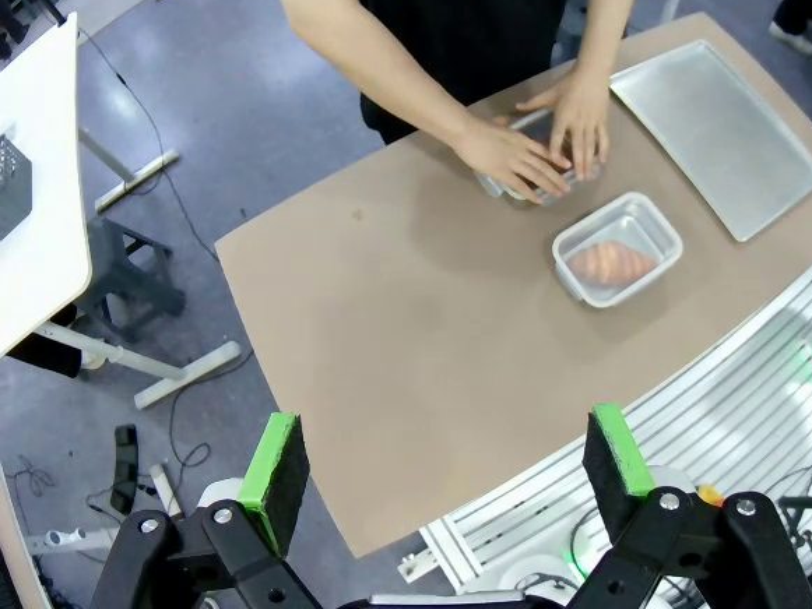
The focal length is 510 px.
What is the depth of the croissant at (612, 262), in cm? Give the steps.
True size ≈ 7.3 cm
Opposite edges: (612, 240), (612, 285)
Size in pixels = 285 − 240 = 45 px
Depth = focal length × true size / size in pixels = 510 × 7.3 / 45 = 82.7 cm
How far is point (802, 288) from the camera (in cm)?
88.3
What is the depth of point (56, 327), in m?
1.036
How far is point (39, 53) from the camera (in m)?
1.190
